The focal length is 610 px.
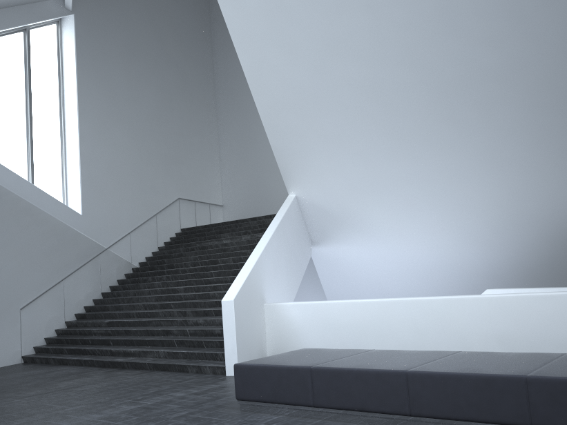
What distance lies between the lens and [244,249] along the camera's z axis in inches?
667

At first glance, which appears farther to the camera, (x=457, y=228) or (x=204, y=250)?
(x=204, y=250)

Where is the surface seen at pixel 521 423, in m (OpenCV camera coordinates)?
(2.07, 1.84, 5.40)

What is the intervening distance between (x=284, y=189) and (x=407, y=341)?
1326 cm

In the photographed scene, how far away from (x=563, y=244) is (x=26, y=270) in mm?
12130

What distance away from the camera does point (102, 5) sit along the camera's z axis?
18.8 meters

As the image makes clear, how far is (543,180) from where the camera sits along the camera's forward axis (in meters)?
11.3

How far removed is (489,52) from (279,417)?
21.3ft

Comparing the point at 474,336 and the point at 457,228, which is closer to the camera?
the point at 474,336

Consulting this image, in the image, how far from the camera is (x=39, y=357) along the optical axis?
45.5ft

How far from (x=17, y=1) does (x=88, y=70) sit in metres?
2.99

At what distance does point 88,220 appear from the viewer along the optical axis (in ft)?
56.2

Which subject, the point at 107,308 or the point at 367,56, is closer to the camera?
the point at 367,56

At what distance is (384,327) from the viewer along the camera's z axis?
1049cm

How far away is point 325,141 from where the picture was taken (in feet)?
44.8

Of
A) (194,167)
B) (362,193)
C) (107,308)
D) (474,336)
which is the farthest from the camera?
(194,167)

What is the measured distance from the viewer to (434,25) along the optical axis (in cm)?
985

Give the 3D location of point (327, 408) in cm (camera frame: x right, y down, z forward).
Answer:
(52, 231, 723)

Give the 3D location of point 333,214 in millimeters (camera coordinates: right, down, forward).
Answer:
(1303, 63, 15916)

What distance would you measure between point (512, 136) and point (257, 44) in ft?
16.9

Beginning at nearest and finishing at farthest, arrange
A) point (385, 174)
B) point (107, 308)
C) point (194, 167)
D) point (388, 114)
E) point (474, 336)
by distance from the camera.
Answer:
1. point (474, 336)
2. point (388, 114)
3. point (385, 174)
4. point (107, 308)
5. point (194, 167)

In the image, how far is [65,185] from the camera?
1713cm

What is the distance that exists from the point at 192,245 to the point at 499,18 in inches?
487
